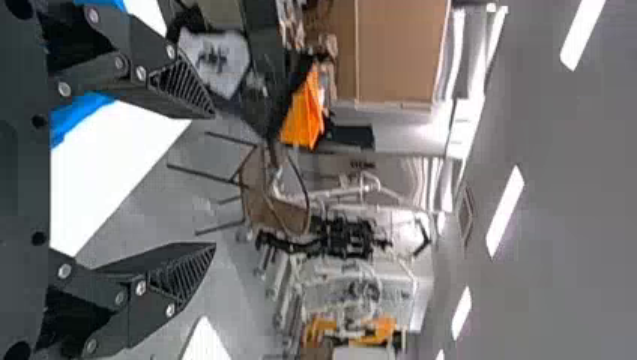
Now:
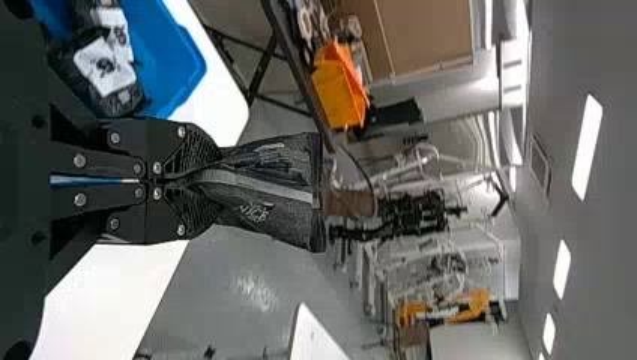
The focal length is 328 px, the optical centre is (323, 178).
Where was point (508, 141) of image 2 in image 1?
[444, 189]
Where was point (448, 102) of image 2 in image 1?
[401, 139]
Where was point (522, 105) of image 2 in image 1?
[462, 160]
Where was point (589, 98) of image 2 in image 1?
[515, 168]
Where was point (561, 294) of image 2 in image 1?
[455, 336]
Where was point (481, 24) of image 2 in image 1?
[445, 78]
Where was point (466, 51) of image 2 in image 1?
[427, 99]
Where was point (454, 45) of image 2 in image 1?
[417, 91]
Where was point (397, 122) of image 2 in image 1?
[350, 144]
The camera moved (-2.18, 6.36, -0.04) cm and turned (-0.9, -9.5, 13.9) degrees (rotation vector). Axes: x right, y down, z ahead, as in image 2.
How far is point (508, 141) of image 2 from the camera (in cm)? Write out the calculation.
Match in image 1: (444, 189)
Lens distortion: small
Corrected for the turn = (444, 189) rotated by (0.9, 9.5, -13.9) degrees = (508, 146)
Shift in y = 146 - 141 = 5 px, too small to triangulate
Depth ≈ 498.8 cm
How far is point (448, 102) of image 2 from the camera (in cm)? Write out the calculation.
Match in image 1: (401, 139)
Lens distortion: small
Corrected for the turn = (401, 139) rotated by (0.9, 9.5, -13.9) degrees = (448, 106)
Shift in y = 106 - 102 = 4 px, too small to triangulate
Depth ≈ 493.7 cm
